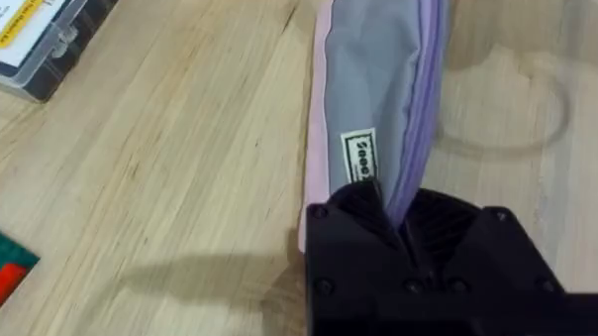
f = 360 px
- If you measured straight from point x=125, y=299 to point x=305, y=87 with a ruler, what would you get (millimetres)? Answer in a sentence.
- The vector from point x=125, y=299 to point x=305, y=87 has a length of 196 mm.
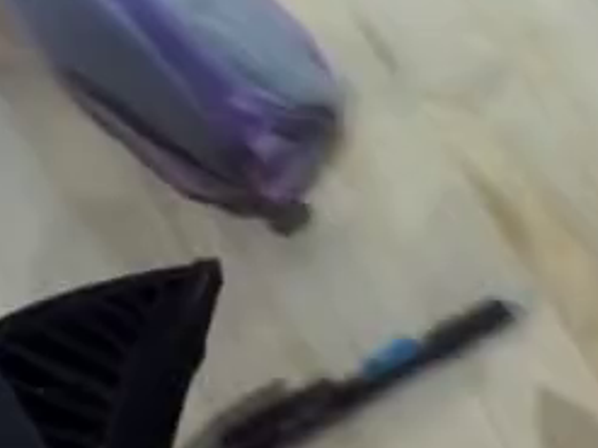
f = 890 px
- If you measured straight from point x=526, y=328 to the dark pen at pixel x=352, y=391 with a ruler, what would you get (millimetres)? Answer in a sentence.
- The vector from point x=526, y=328 to the dark pen at pixel x=352, y=391 has a length of 75 mm.
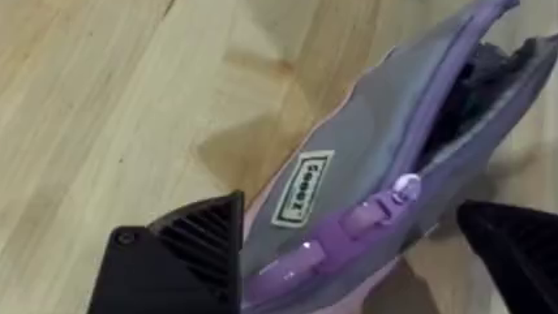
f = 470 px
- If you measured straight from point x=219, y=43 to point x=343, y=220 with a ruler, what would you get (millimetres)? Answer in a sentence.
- The vector from point x=219, y=43 to point x=343, y=220 has a length of 165 mm.
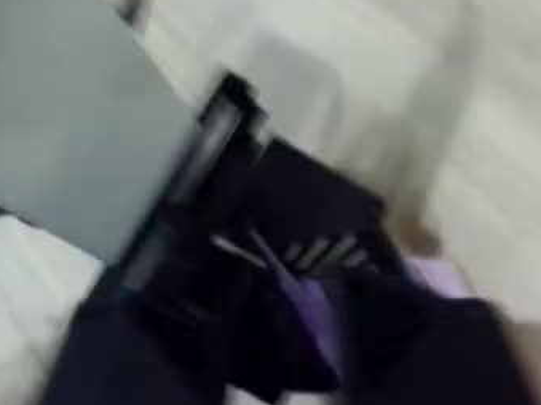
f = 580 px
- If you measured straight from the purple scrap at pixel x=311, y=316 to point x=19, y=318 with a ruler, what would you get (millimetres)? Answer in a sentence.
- The vector from the purple scrap at pixel x=311, y=316 to point x=19, y=318 has a length of 287 mm.
